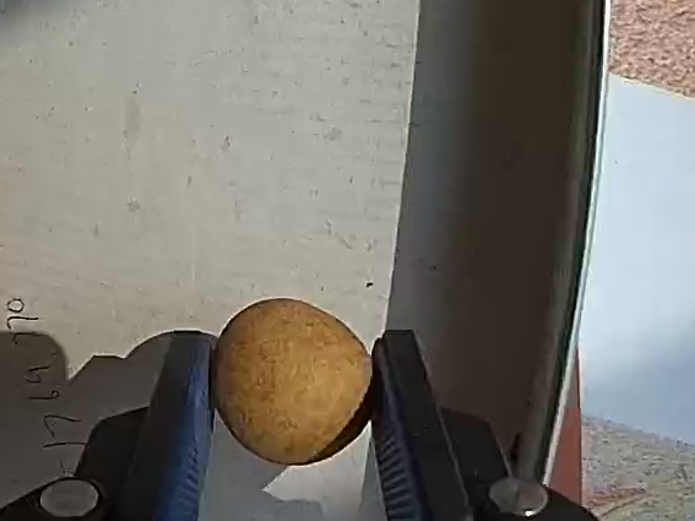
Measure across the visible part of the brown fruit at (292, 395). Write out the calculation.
Real size ~ 2.6 cm
Opposite edges: (292, 299), (292, 463)
Size in the image = 463 - 299 = 164 px
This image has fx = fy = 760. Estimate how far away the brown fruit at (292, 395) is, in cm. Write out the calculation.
Distance = focal length * real size / size in the image = 760 * 2.6 / 164 = 12.0 cm
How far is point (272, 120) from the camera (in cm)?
15.9
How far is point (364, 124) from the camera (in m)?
0.153
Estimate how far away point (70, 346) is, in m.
0.174
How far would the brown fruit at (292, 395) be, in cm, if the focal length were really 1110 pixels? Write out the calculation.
Distance = focal length * real size / size in the image = 1110 * 2.6 / 164 = 17.6 cm
